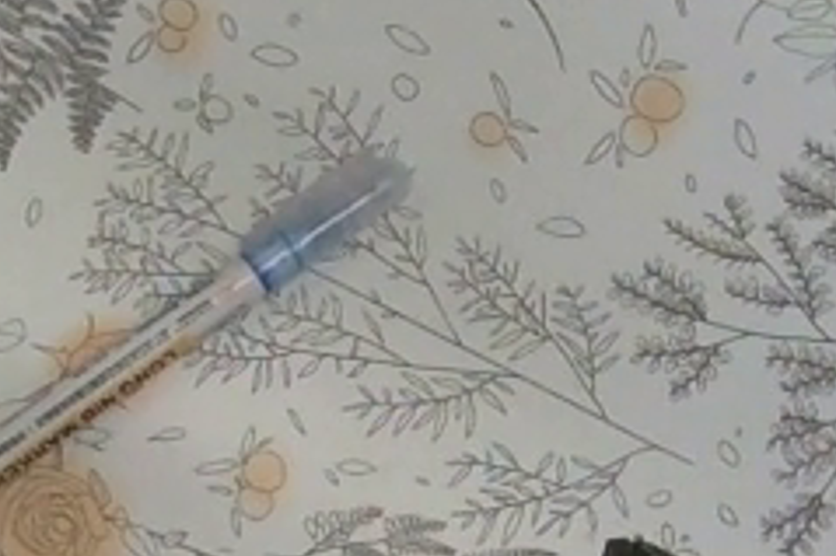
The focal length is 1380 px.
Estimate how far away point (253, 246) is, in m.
0.32
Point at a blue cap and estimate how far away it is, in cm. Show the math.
Position in the image: (320, 222)
Opposite edges: (255, 267), (396, 164)
Size in pixels = sqrt((396 - 255)^2 + (267 - 164)^2) = 175 px
Physical size: about 4.1 cm
Distance from the camera = focal length * physical size / size in pixels = 1380 * 4.1 / 175 = 32.3 cm
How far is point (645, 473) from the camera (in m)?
0.33
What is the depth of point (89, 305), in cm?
32.2
